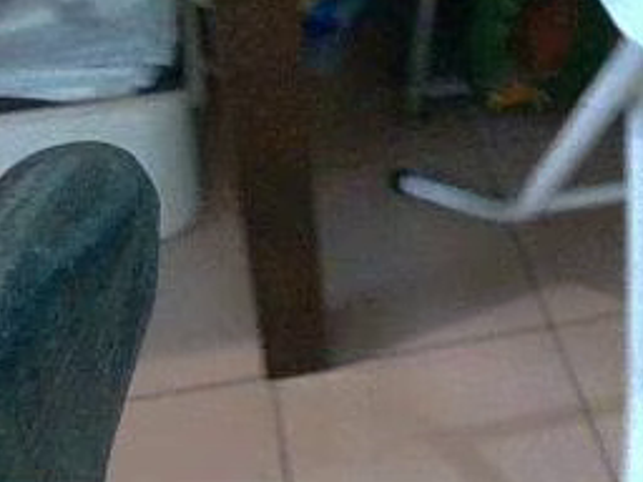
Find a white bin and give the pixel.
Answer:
(41, 134)

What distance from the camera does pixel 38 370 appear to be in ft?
0.241

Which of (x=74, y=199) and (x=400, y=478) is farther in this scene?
(x=400, y=478)

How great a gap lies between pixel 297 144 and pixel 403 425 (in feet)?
1.007

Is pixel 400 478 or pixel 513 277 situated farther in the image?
pixel 513 277

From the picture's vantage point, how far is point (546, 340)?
0.970m

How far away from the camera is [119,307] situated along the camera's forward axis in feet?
0.301

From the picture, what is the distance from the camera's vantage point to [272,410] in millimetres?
955

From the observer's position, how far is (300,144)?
759mm

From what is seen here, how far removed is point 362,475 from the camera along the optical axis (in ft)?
2.963

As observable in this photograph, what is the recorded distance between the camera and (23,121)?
3.083 feet

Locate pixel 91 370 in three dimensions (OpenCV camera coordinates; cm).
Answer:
(-1.8, 1.0, 8.5)

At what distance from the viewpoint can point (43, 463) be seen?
0.076 meters

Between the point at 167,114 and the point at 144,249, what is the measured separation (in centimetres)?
87.5

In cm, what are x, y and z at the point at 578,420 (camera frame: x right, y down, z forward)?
(23.3, 16.2, 91.1)

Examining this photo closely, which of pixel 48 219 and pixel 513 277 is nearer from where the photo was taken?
pixel 48 219

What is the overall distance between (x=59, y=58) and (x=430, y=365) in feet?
1.442

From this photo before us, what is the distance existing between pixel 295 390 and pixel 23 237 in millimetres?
897
